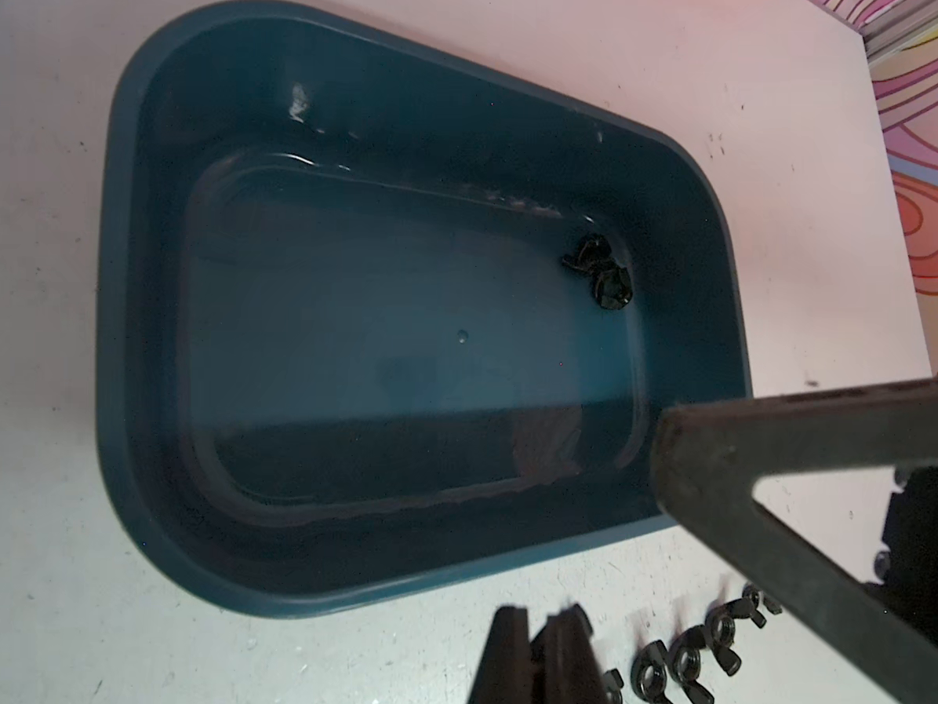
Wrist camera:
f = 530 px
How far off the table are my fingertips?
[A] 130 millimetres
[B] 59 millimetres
[A] 130 millimetres
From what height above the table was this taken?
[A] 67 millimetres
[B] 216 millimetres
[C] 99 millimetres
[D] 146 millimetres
[B] 216 millimetres
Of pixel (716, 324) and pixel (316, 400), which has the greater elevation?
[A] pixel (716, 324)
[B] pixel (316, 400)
[A] pixel (716, 324)
